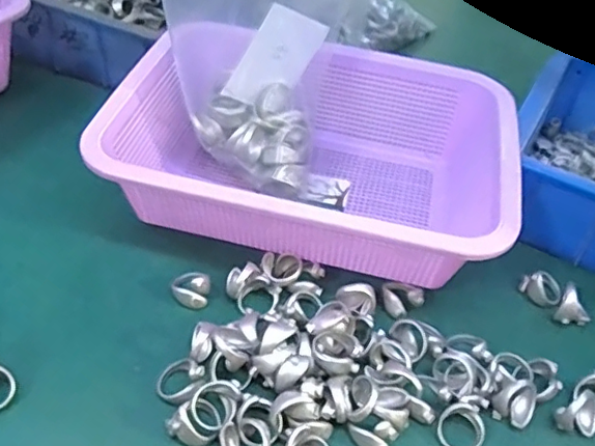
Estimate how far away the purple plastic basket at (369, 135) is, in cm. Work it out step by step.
Opposite edges: (91, 118), (522, 215)
Physical size ≈ 31.4 cm
Apparent size = √((522 − 91)² + (215 − 118)²) = 442 px
Focal length ≈ 590 px
Depth = focal length × physical size ÷ apparent size = 590 × 31.4 ÷ 442 = 41.9 cm
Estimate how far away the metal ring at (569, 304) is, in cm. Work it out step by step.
Opposite edges: (570, 282), (570, 323)
Physical size ≈ 2.6 cm
Apparent size = 323 − 282 = 41 px
Depth = focal length × physical size ÷ apparent size = 590 × 2.6 ÷ 41 = 37.4 cm
